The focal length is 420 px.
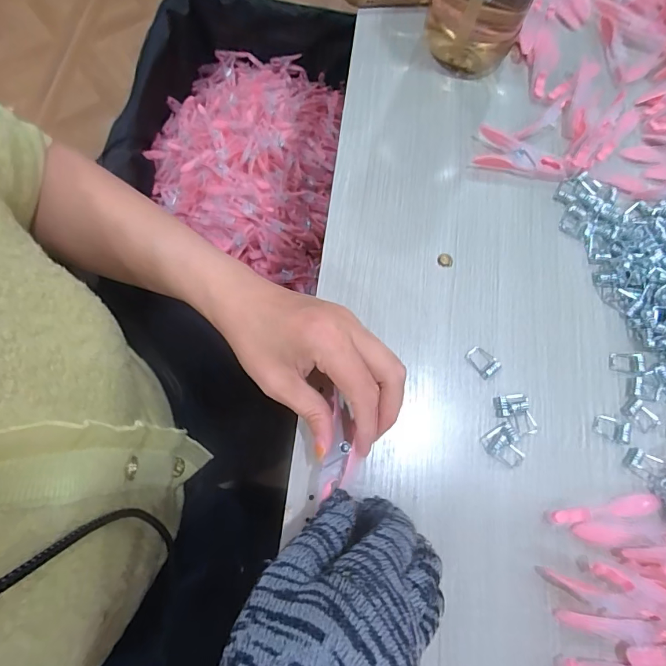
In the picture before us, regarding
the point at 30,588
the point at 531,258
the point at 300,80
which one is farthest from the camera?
the point at 300,80

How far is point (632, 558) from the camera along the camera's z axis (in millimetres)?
261

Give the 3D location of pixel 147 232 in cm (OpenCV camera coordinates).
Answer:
(-12.7, -6.9, 28.5)

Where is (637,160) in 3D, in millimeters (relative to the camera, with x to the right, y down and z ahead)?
(262, -148, 358)

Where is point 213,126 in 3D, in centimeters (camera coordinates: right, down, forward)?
(-22.1, -38.2, 77.0)

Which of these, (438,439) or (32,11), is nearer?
(438,439)

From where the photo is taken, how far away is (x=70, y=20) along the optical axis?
1263 mm

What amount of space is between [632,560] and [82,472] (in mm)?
328

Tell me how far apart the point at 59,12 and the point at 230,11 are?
2.699 ft

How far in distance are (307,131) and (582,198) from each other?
2.121ft

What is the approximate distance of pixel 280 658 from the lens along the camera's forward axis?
16.7 cm

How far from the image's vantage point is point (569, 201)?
34.6cm

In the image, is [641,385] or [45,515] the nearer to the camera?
[45,515]

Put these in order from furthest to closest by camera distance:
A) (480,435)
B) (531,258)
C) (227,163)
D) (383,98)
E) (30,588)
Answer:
(227,163) → (383,98) → (531,258) → (480,435) → (30,588)

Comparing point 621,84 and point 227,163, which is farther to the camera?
point 227,163

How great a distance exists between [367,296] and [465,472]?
140mm

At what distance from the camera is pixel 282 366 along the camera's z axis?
0.248 meters

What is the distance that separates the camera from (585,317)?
32.0 cm

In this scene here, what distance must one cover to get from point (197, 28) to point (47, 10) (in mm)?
774

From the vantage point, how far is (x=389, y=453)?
0.278m

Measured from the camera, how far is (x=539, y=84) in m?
0.376

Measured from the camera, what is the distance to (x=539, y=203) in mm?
345

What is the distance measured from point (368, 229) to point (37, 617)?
0.296 m
